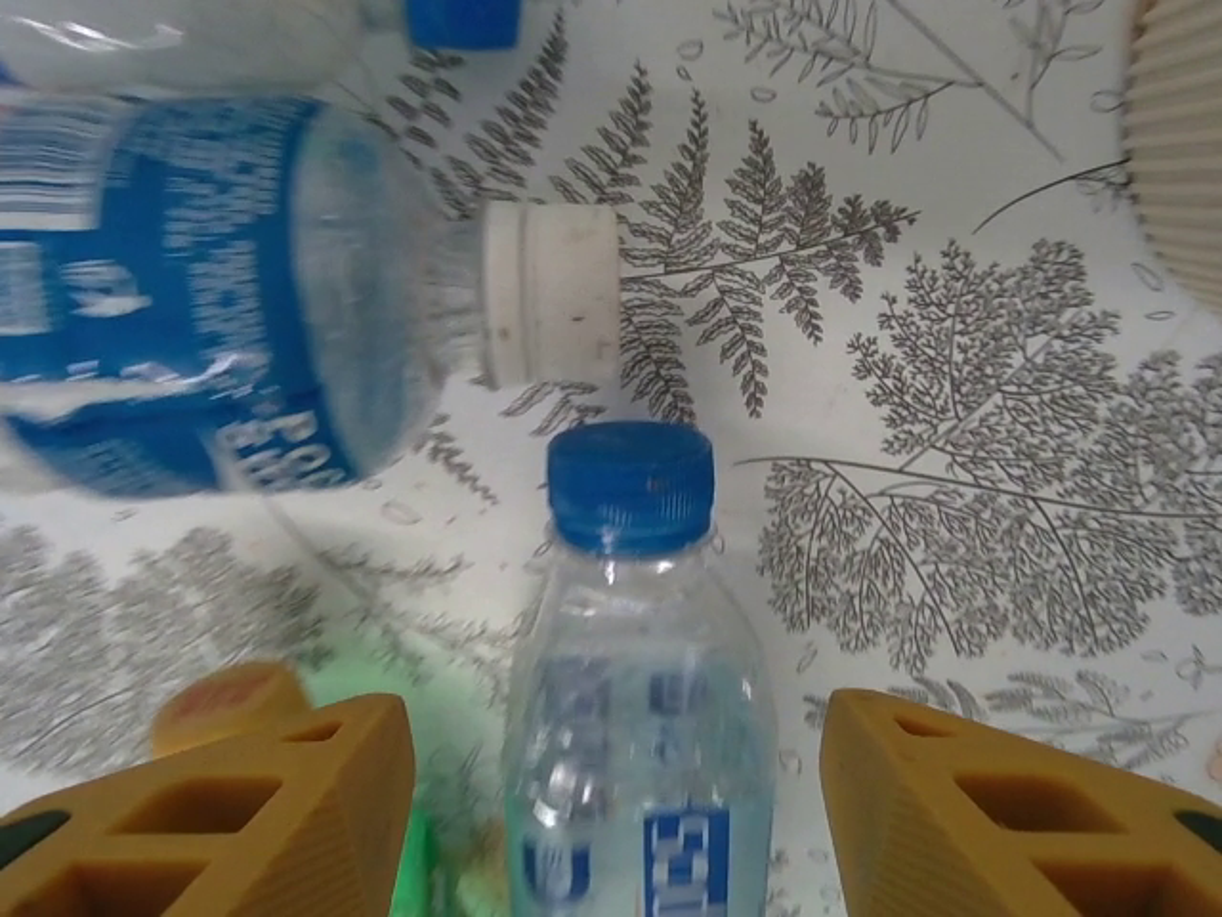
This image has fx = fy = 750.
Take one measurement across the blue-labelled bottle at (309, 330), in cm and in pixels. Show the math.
True size ≈ 5.8 cm
Edges: (309, 100), (309, 488)
Size in pixels = 488 − 100 = 388 px
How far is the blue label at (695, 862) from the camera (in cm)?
14.3
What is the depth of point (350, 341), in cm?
10.8
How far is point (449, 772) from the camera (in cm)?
19.8
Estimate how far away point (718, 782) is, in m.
0.139
